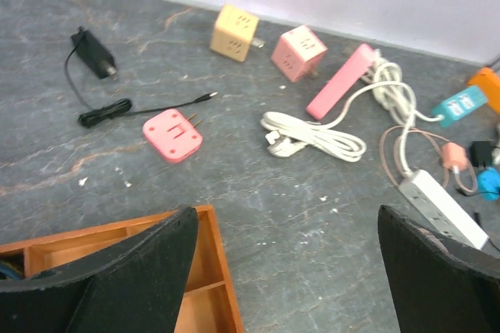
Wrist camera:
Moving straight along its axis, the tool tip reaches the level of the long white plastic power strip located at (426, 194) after 20.4 centimetres.
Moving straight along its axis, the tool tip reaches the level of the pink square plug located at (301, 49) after 38.6 centimetres.
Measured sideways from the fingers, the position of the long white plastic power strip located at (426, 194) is 21.8 centimetres right.
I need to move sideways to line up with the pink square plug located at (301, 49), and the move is 2.2 centimetres right.
